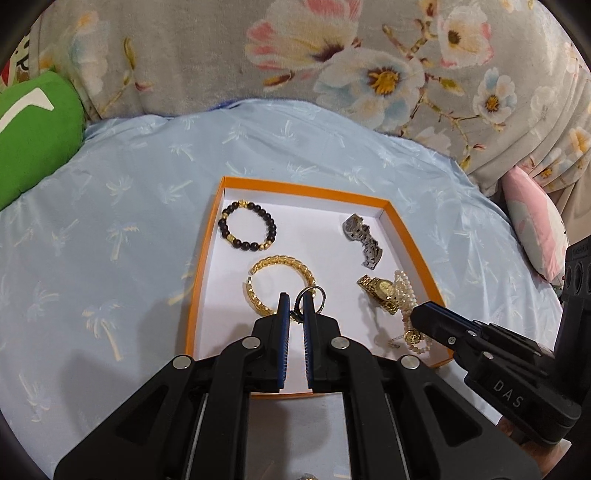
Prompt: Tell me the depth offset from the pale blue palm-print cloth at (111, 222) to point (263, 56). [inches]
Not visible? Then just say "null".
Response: 4.3 inches

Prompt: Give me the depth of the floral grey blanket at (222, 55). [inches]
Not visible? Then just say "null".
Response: 10.9 inches

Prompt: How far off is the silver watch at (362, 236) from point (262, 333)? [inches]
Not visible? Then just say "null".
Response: 7.3 inches

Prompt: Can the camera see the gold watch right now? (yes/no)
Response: yes

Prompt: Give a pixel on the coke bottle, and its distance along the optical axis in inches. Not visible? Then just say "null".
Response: null

